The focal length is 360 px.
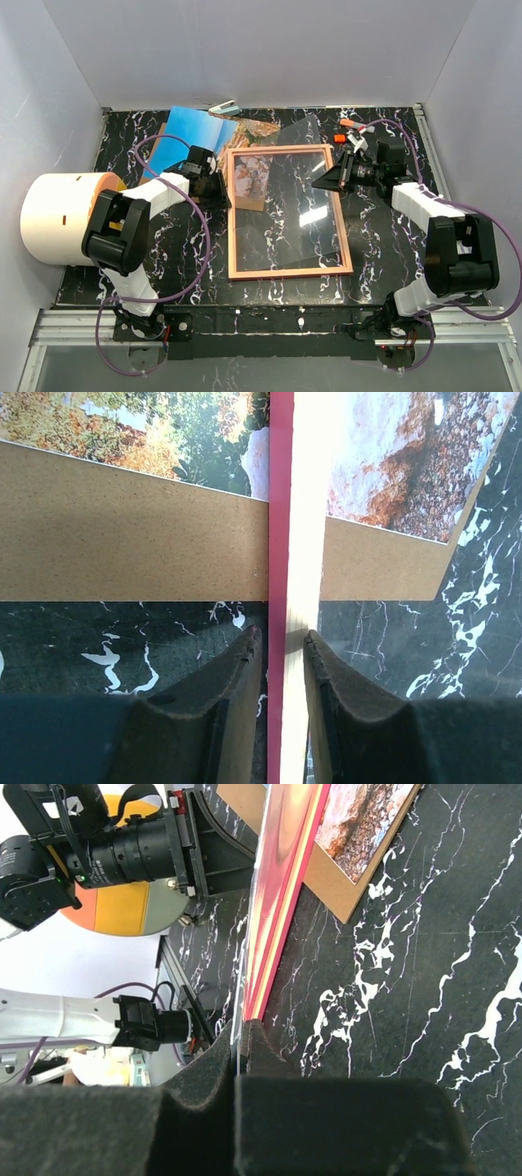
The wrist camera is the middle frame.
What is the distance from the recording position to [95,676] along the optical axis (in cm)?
15.0

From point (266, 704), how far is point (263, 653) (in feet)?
0.119

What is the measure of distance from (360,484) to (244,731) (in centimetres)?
10.8

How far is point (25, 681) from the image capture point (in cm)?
14.0

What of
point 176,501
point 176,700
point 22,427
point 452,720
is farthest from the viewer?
point 176,501

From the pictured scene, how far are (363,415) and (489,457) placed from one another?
0.081 meters

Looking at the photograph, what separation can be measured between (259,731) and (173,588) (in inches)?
4.05

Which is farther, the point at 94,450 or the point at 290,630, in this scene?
the point at 290,630

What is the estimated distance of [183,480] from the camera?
0.408 feet

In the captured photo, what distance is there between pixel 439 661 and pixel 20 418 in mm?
249

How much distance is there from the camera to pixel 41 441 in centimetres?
10.7

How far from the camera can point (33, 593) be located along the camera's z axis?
125mm

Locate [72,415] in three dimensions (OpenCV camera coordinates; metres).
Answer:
(-0.054, -0.050, 0.106)

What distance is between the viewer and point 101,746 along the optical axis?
3.2 centimetres

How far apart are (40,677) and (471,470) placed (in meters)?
0.211

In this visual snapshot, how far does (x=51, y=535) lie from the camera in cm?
11.9

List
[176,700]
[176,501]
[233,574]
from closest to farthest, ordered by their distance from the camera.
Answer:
[176,700] < [176,501] < [233,574]

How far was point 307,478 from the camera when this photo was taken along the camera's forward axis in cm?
13.5

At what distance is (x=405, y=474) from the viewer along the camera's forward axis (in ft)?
0.504

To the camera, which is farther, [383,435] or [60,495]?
[383,435]

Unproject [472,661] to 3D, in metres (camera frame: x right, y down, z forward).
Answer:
(0.155, 0.054, 0.248)

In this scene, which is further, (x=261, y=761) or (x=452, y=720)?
(x=261, y=761)

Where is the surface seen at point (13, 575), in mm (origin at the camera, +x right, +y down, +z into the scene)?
(-81, -4, 121)
